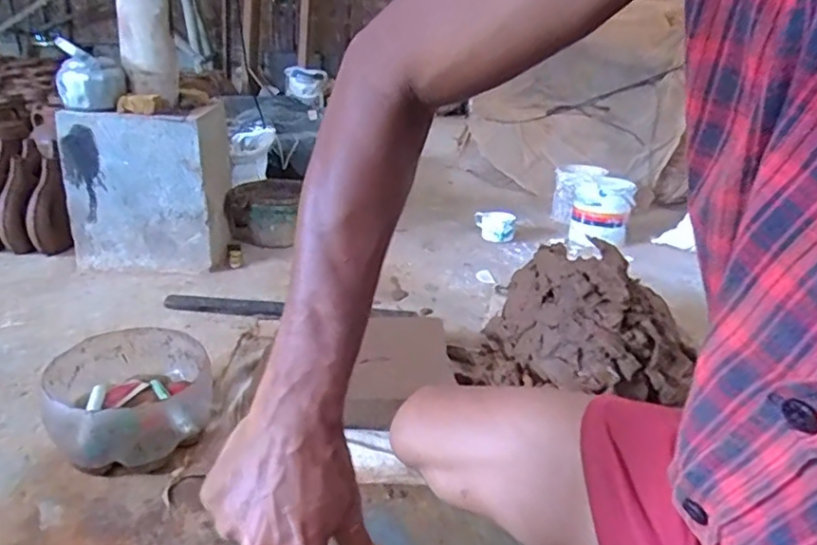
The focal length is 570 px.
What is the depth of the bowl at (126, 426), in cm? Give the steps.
Edges: (40, 395), (213, 395)
Actual size: about 27.8 cm
Size in pixels = 213 - 40 = 173 px
Depth = focal length * actual size / size in pixels = 570 * 27.8 / 173 = 91.6 cm
